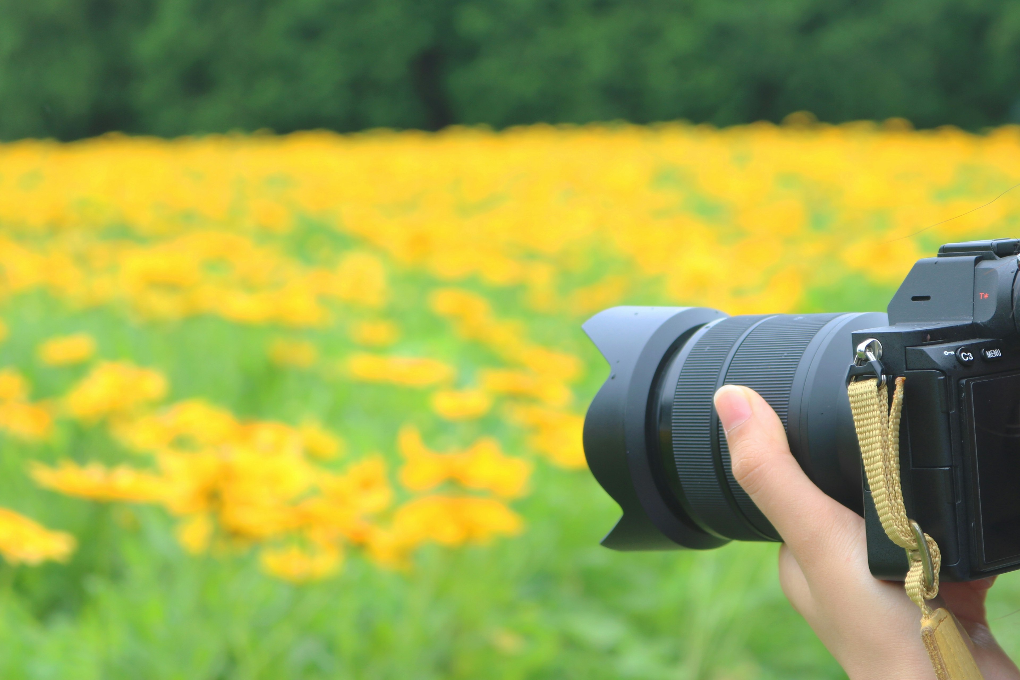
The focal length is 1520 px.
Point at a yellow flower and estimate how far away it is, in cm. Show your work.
Location: (99, 481)
Opposite edges: (32, 474), (164, 489)
Apparent span = √((164 - 32)² + (489 - 474)²) = 133 px
Physical span ≈ 5.9 cm
Depth = focal length · physical span / apparent span = 1520 · 5.9 / 133 = 67.4 cm
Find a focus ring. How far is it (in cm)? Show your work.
Location: (770, 381)
Opposite edges: (742, 512), (784, 316)
Apparent span = √((784 - 742)² + (512 - 316)²) = 200 px
Physical span ≈ 6.9 cm
Depth = focal length · physical span / apparent span = 1520 · 6.9 / 200 = 52.4 cm
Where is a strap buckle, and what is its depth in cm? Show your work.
Location: (922, 555)
Opposite edges: (912, 520), (931, 587)
Apparent span = √((931 - 912)² + (587 - 520)²) = 70 px
Physical span ≈ 2.1 cm
Depth = focal length · physical span / apparent span = 1520 · 2.1 / 70 = 45.6 cm
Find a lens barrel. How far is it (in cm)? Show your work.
Location: (687, 429)
Opposite edges: (591, 468), (884, 323)
Apparent span = √((884 - 591)² + (468 - 323)²) = 327 px
Physical span ≈ 11.6 cm
Depth = focal length · physical span / apparent span = 1520 · 11.6 / 327 = 53.9 cm
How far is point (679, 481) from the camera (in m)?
0.539
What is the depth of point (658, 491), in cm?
54.8
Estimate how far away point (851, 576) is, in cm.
46.9
